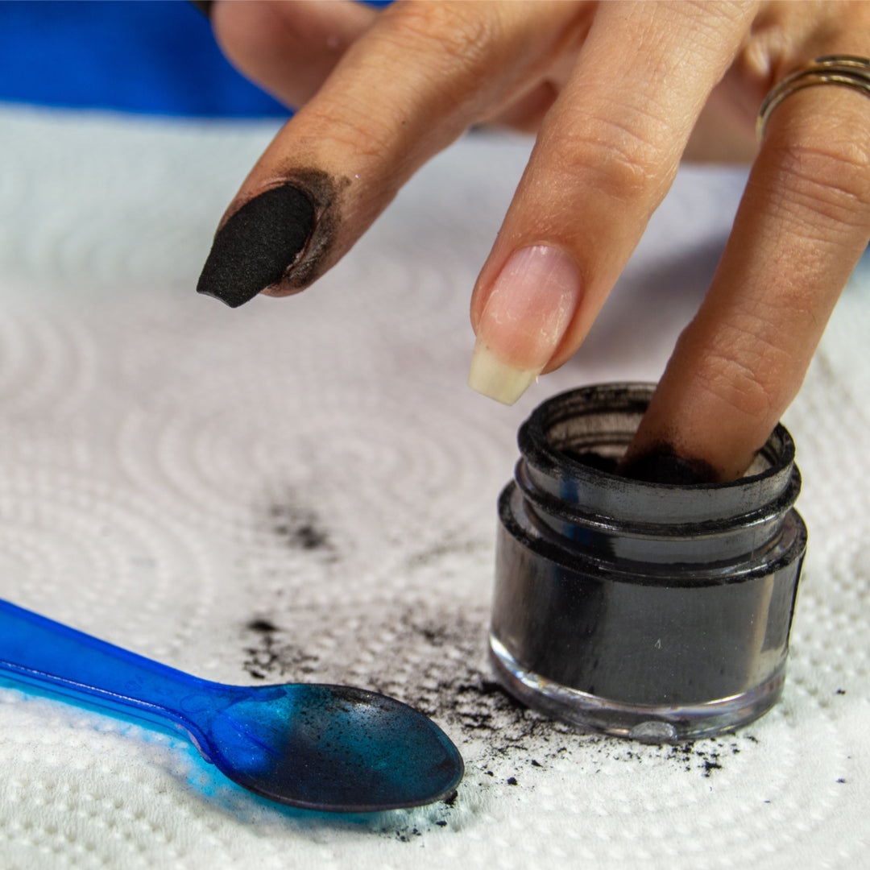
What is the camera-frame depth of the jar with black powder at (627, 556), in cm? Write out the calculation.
Edge pixels: (647, 382), (649, 743)
Real size across the view: about 4.1 cm
Size in the image = sqrt((649 - 647)^2 + (743 - 382)^2) = 361 px
Focal length: about 2730 px
Depth = focal length * real size / size in the image = 2730 * 4.1 / 361 = 31.0 cm
